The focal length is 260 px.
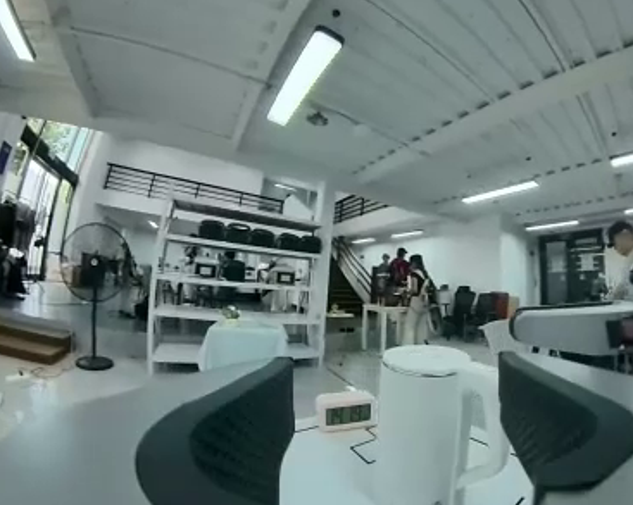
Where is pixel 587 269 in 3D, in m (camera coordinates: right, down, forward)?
(4.862, 0.416, 3.083)

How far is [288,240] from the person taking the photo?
331.1 cm

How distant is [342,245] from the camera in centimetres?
627.4

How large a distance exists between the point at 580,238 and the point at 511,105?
12.248 feet

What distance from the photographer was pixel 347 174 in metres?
4.06

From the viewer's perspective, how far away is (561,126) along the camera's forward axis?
1.75 metres

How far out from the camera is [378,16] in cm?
135.0

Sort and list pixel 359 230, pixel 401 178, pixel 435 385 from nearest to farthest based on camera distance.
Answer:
pixel 435 385, pixel 401 178, pixel 359 230

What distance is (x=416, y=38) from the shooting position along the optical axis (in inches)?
56.92

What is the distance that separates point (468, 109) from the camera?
80.09 inches

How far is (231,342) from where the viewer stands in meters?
2.21

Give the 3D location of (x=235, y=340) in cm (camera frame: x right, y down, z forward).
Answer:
(-69.6, 72.7, 221.9)

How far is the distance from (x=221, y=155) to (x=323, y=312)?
2.48 m

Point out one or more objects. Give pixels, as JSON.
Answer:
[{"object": "kettle", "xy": [425, 431]}]

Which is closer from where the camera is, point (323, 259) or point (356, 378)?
point (356, 378)

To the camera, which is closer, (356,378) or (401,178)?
(356,378)

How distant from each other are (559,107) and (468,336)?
14.231 ft

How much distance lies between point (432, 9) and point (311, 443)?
7.267ft
